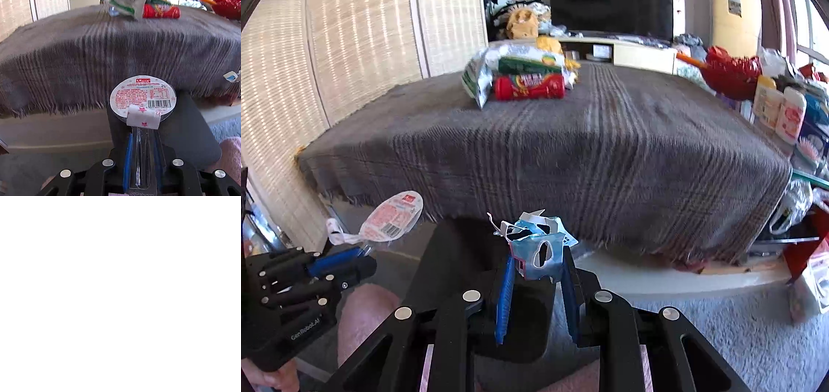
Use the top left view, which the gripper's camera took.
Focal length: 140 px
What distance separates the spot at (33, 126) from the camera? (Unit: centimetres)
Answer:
41.7
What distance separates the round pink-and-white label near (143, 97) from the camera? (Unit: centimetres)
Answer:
13.8
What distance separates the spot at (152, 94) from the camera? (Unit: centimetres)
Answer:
13.9
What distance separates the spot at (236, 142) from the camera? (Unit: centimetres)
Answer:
29.1
